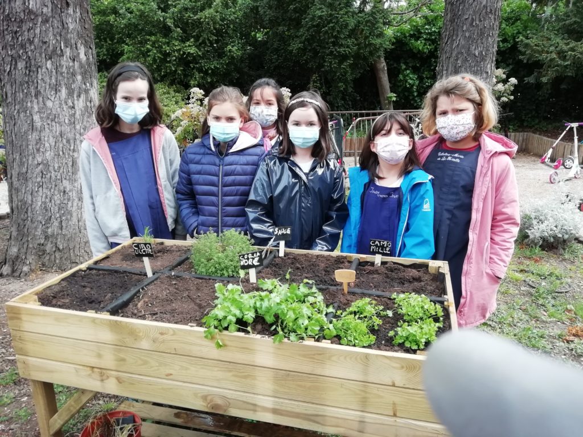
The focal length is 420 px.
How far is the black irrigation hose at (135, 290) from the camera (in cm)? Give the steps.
Edges: (106, 312), (161, 272)
Physical size parallel to the image plane ~ 30.9 cm
Size in the image = sqrt((161 - 106)**2 + (312 - 272)**2) = 68 px
Distance = focal length * physical size / size in the image = 420 * 30.9 / 68 = 190.9 cm
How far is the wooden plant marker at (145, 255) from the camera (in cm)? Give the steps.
Edges: (141, 242), (150, 277)
Physical size parallel to the image plane ~ 18.0 cm
Size in the image = sqrt((150 - 141)**2 + (277 - 242)**2) = 36 px
Distance = focal length * physical size / size in the image = 420 * 18.0 / 36 = 210.0 cm
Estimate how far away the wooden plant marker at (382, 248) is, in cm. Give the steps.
Edges: (379, 239), (379, 266)
Physical size parallel to the image plane ~ 13.6 cm
Size in the image = 266 - 239 = 27 px
Distance = focal length * physical size / size in the image = 420 * 13.6 / 27 = 211.6 cm
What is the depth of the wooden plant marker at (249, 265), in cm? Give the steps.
Edges: (251, 251), (251, 283)
Physical size parallel to the image plane ~ 14.7 cm
Size in the image = 283 - 251 = 32 px
Distance = focal length * physical size / size in the image = 420 * 14.7 / 32 = 192.9 cm
